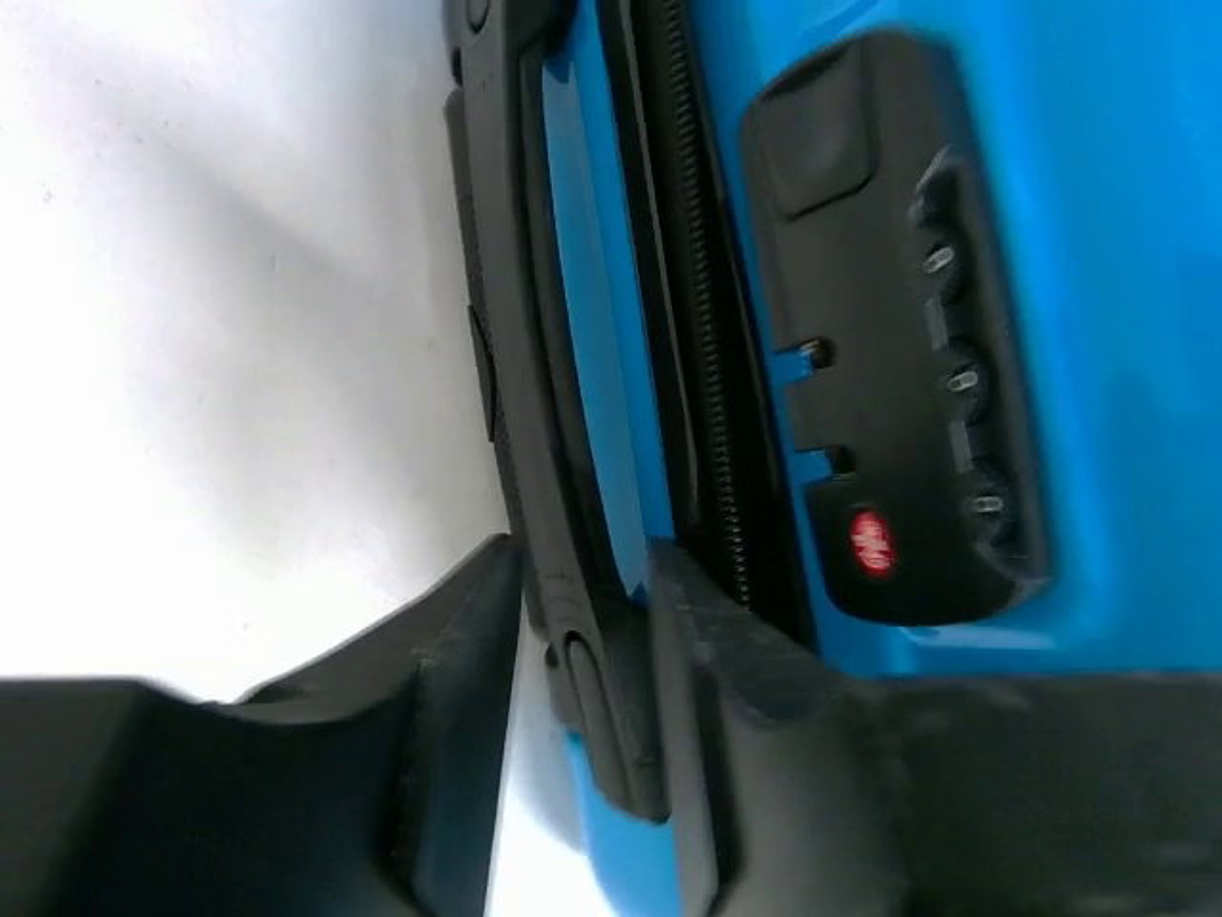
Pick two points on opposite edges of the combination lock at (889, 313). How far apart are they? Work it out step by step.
Real span ≈ 8.5 cm
Endpoints: (836, 45), (952, 624)
Apparent span = √((952 - 836)² + (624 - 45)²) = 591 px
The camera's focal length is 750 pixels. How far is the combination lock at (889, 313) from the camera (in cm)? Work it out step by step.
Depth = focal length · real span / apparent span = 750 · 8.5 / 591 = 10.8 cm
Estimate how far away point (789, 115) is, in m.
0.11
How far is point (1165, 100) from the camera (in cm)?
8.5
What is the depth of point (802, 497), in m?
0.13
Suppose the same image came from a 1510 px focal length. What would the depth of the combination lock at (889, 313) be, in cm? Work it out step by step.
Depth = focal length · real span / apparent span = 1510 · 8.5 / 591 = 21.7 cm
